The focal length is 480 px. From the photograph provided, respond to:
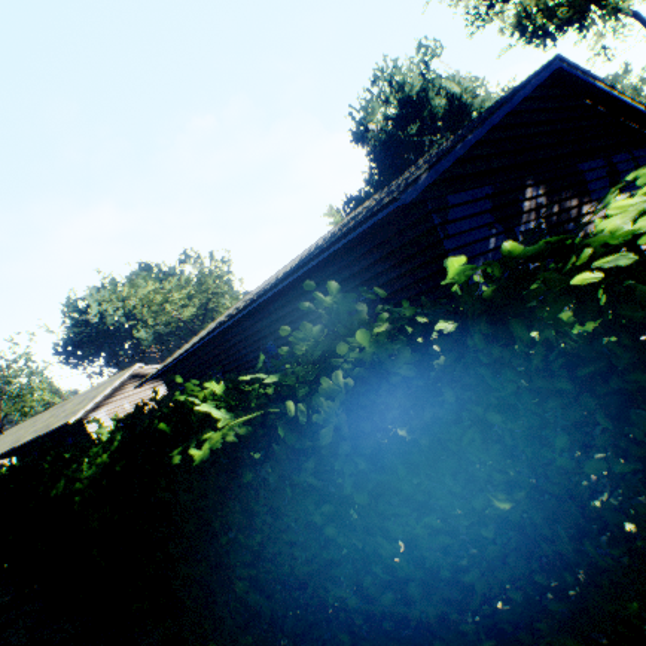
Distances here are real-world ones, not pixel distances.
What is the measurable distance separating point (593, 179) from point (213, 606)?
11904 mm

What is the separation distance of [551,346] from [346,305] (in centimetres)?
125

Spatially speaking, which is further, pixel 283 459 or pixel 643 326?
pixel 283 459

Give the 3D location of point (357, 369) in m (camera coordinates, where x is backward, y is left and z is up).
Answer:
(-2.21, -0.17, -0.22)

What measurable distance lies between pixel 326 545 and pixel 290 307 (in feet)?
32.6

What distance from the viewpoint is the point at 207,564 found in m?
4.09

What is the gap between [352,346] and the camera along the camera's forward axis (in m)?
2.32

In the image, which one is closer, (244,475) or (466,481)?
(466,481)

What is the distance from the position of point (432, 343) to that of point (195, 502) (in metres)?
3.10

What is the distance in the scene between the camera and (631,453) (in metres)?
1.58

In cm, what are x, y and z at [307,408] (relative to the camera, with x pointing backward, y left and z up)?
(-278, 8, -51)

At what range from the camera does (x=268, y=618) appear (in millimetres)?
3867

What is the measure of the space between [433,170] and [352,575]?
6.48 meters

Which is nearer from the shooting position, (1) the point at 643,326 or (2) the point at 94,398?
(1) the point at 643,326

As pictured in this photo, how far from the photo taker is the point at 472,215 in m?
8.67

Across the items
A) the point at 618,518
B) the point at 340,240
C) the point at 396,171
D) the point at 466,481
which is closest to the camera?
the point at 618,518

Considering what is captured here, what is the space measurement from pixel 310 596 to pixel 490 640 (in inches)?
56.4

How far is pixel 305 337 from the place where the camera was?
2539 millimetres

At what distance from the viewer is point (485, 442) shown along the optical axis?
1.99 meters

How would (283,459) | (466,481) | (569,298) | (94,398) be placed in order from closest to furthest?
(569,298), (466,481), (283,459), (94,398)

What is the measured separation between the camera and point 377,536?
7.74ft

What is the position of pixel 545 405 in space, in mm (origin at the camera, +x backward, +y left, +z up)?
(-1529, -744, -276)

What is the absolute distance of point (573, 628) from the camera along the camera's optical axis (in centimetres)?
205
